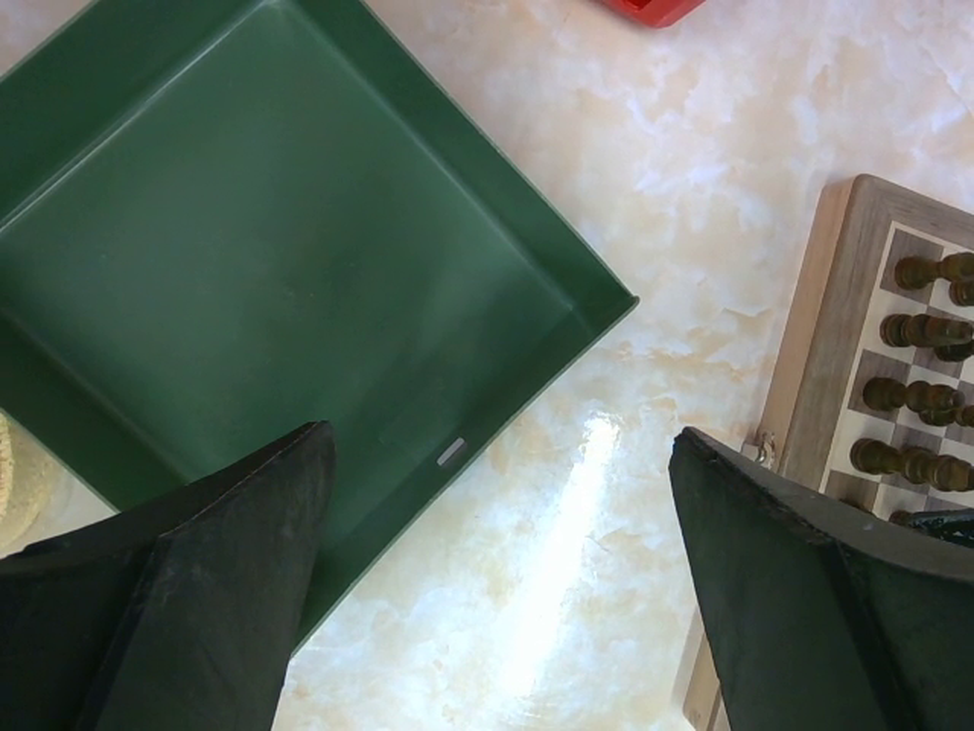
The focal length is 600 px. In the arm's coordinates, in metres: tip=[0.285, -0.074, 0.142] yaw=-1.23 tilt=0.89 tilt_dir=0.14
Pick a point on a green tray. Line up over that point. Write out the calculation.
Green tray: at (262, 235)
Spot straight below the gripper: (437, 408)
Error right in the image: about -0.076 m
Error up in the image: about 0.077 m
Image right, in the arm's axes = (cos(yaw), sin(yaw)) = (cos(-1.23), sin(-1.23)) = (0.334, -0.942)
Image up, in the arm's axes = (-sin(yaw), cos(yaw)) = (0.942, 0.334)
Move = error right * image right + error up * image up = -0.076 * (0.334, -0.942) + 0.077 * (0.942, 0.334) = (0.047, 0.097) m
Goal = tip + move = (0.285, -0.074) + (0.047, 0.097) = (0.332, 0.023) m
Length of the move = sqrt(0.047^2 + 0.097^2) = 0.108 m
Lined up to begin with (within 0.02 m)? 0.108 >= 0.02, so no
